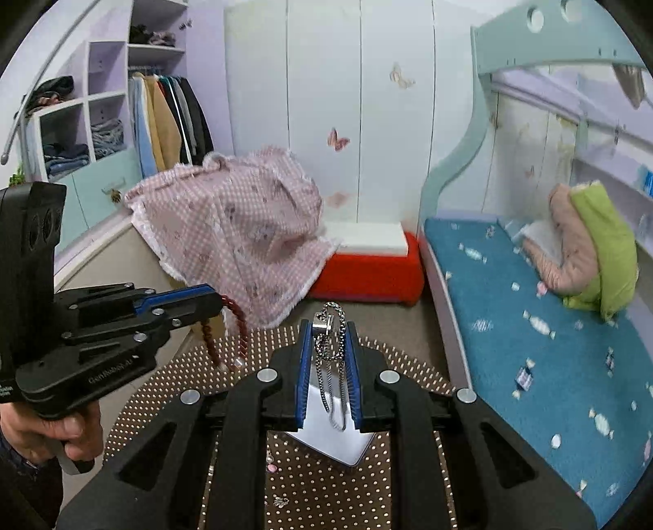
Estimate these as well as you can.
Is the teal mattress at pixel 531,335 at a shallower depth than the grey box at pixel 335,437? Reply YES or NO.
=> NO
From the viewpoint of this shot, is the red stool at pixel 367,269 under 80 centimetres away? Reply YES or NO.
=> NO
Between the spot at pixel 397,311 and the pink checked cloth at pixel 237,228, what's closest to the camera?
=> The pink checked cloth at pixel 237,228
Say whether the spot at pixel 501,179 is located less than 55 centimetres from the camera that shot this. Reply YES or NO.
=> NO
Depth of the spot at pixel 269,283 from the viewer, in centimetres? A rough figure will do. Spell it out.
=> Ninety-eight centimetres
closest to cam between the spot at pixel 218,122 and the spot at pixel 137,326?
=> The spot at pixel 137,326
